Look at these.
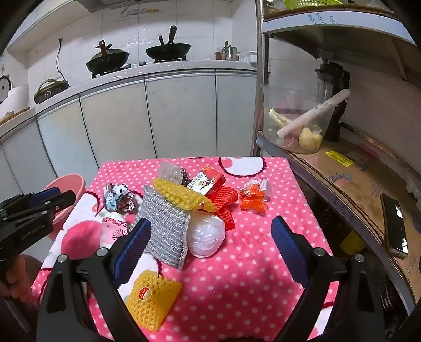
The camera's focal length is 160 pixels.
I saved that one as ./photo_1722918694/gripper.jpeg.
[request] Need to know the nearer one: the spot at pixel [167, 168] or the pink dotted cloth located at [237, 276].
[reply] pink dotted cloth located at [237, 276]
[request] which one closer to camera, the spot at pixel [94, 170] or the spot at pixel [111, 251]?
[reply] spot at pixel [111, 251]
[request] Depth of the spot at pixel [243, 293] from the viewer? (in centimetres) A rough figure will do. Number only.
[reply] 16
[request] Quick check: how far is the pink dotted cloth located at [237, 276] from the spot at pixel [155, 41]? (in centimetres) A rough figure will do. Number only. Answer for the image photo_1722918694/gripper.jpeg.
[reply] 154
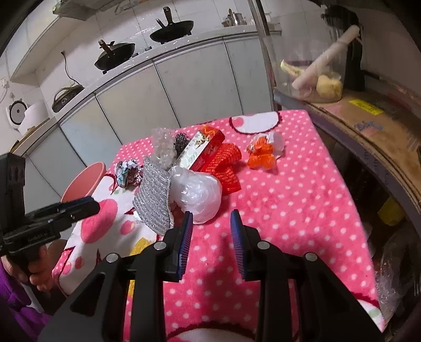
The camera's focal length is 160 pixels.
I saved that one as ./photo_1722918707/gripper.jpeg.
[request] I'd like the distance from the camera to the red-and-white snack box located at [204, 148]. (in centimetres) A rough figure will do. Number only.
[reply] 22
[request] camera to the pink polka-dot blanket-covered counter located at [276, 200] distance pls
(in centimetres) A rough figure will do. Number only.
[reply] 20
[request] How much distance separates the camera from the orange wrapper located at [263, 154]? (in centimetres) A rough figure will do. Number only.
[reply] 22
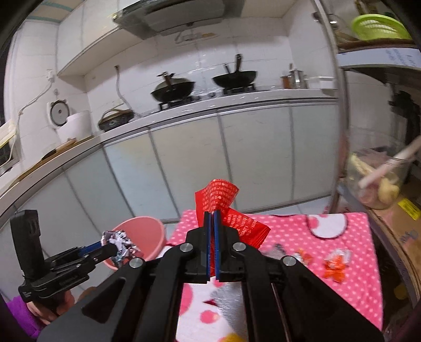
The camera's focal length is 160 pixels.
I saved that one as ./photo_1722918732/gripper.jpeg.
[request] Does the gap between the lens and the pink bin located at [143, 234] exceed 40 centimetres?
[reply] yes
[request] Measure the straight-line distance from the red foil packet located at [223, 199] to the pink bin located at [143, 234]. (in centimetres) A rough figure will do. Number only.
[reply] 49
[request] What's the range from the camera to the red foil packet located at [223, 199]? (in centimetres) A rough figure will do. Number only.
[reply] 13
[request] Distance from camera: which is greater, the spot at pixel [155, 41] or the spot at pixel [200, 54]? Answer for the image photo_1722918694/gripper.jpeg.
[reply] spot at pixel [200, 54]
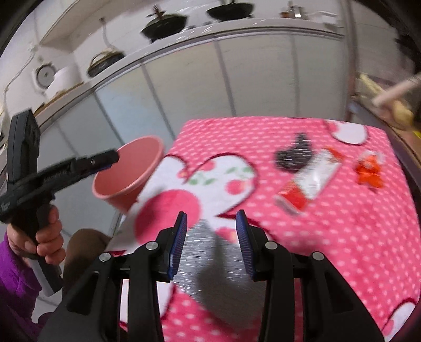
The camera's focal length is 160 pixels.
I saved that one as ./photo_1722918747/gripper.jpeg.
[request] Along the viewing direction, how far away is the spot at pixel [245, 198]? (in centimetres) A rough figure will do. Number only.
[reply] 22
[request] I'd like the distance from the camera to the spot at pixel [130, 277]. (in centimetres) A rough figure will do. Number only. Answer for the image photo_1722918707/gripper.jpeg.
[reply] 6
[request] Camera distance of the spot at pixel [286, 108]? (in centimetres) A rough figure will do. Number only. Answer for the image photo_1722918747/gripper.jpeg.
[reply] 83
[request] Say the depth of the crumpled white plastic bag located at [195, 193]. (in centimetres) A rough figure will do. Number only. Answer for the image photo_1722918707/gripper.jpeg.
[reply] 17
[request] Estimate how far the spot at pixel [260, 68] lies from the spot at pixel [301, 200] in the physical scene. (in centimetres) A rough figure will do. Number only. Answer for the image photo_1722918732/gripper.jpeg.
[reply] 111
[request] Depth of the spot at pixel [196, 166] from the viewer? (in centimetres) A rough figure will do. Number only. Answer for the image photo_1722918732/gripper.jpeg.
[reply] 93
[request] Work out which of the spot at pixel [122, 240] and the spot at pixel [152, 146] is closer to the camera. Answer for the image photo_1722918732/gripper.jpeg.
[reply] spot at pixel [122, 240]
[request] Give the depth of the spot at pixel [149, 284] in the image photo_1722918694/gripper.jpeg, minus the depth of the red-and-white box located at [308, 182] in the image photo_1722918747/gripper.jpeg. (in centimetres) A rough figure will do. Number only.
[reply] -3
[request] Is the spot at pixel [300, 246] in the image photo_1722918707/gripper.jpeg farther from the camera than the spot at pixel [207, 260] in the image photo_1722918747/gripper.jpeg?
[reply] no
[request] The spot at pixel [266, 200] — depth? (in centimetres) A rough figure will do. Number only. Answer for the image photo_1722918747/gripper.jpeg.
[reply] 21
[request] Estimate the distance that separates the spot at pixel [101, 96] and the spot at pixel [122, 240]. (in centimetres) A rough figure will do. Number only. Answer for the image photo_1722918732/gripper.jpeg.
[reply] 170
